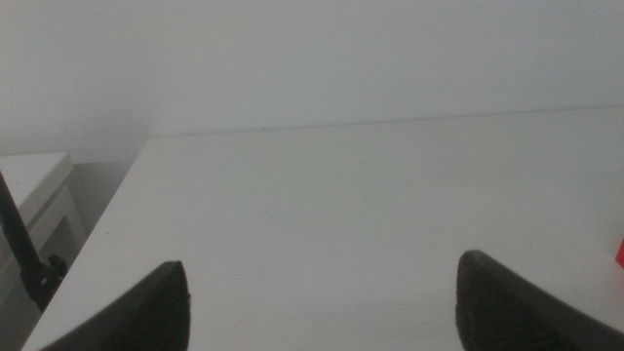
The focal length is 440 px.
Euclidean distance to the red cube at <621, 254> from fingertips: 35.8 cm
